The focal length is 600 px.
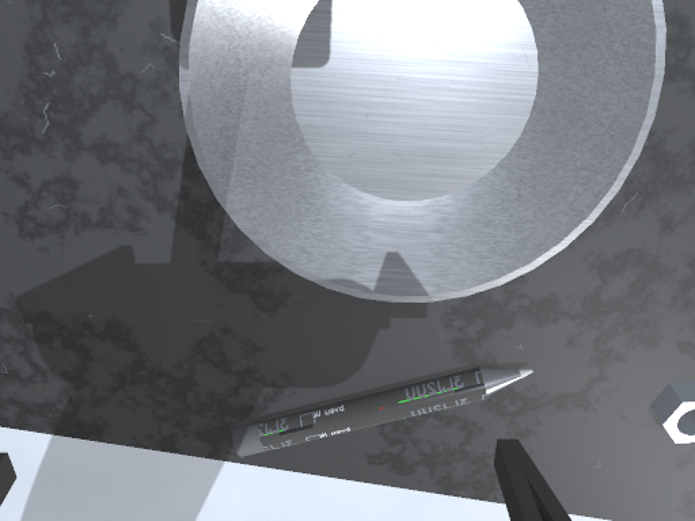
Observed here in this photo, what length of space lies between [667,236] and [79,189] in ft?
0.786

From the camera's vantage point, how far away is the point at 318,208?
23.2 centimetres

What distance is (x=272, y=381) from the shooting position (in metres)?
0.286

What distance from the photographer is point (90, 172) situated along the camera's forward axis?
237 millimetres

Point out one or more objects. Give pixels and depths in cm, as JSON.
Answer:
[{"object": "plate", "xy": [418, 130], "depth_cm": 22.4}, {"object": "marker", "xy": [372, 409], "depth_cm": 27.6}, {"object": "nut", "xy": [673, 406], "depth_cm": 27.6}]

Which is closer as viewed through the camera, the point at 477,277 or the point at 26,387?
the point at 477,277

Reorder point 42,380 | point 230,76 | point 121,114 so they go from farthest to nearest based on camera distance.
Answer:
1. point 42,380
2. point 121,114
3. point 230,76

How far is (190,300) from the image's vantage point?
26.5 centimetres

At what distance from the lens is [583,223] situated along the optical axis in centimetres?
21.8

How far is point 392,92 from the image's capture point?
0.217m

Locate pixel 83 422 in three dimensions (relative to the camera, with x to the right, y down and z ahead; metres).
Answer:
(-0.132, 0.081, 0.300)

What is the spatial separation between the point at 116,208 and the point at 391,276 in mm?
115

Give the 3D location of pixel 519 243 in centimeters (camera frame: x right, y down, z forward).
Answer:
(6.5, -0.6, 22.8)

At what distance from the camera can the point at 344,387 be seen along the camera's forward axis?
0.287m

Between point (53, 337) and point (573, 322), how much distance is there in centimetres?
23.5

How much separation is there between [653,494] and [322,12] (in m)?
0.293

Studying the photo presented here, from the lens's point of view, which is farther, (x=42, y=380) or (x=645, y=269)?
(x=42, y=380)

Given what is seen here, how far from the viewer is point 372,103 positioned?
21.9 centimetres
